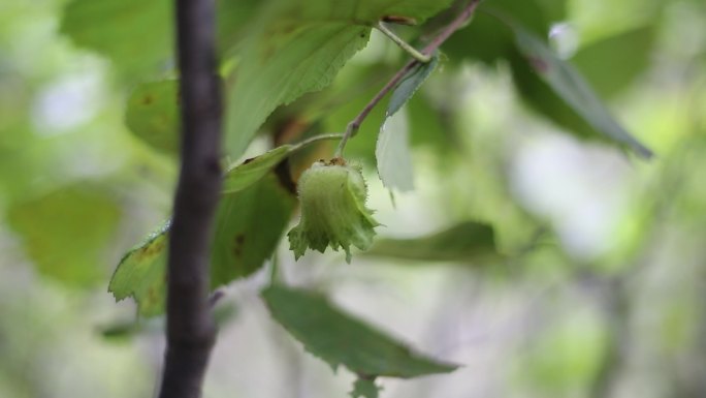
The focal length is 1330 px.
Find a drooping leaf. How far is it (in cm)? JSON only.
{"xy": [345, 336], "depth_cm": 49.1}
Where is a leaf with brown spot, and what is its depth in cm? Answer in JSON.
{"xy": [230, 245], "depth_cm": 46.6}
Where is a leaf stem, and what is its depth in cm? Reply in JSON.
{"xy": [317, 140], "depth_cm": 42.6}
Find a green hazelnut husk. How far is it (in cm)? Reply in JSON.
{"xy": [332, 210], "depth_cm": 39.4}
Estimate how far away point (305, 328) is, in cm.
48.9
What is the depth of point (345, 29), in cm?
41.6
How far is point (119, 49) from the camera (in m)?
0.586
